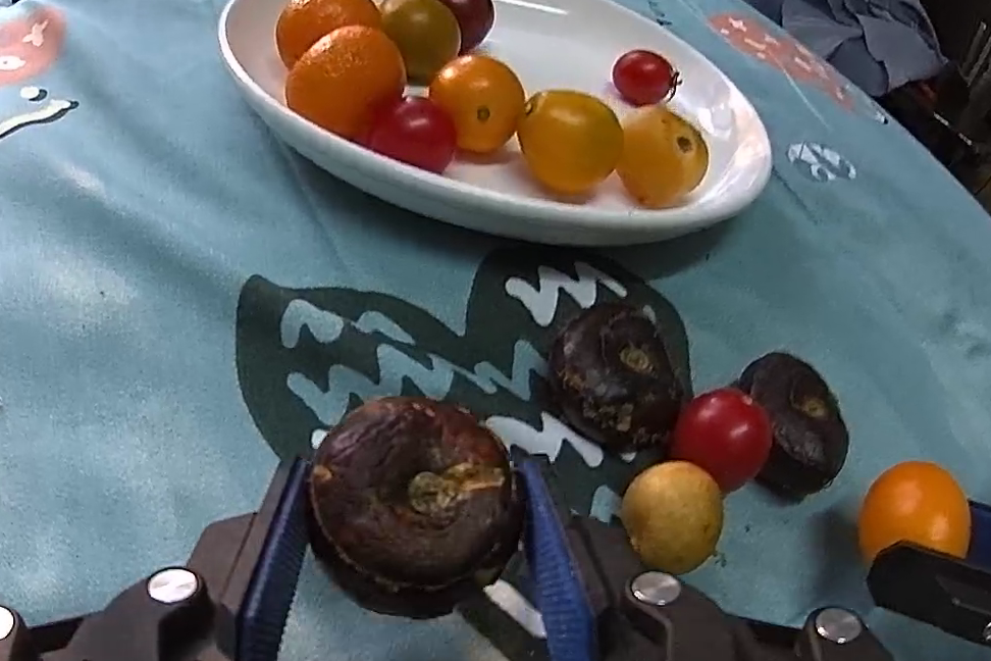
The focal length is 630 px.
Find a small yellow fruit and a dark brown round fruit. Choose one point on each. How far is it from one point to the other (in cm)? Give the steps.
Small yellow fruit: pixel (675, 501), depth ≈ 13.7 cm
Dark brown round fruit: pixel (414, 497), depth ≈ 10.6 cm
Gap across the image ≈ 6.5 cm
Depth gap = 13.7 - 10.6 = 3.1 cm
Total distance = sqrt(gap across the image^2 + depth gap^2) = sqrt(6.5^2 + 3.1^2) = 7.2 cm
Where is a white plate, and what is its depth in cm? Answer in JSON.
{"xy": [562, 36], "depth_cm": 33.7}
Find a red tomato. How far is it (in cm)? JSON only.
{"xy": [720, 433], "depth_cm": 15.0}
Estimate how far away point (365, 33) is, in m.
0.208
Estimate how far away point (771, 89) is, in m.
0.351
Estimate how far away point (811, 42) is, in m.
0.856
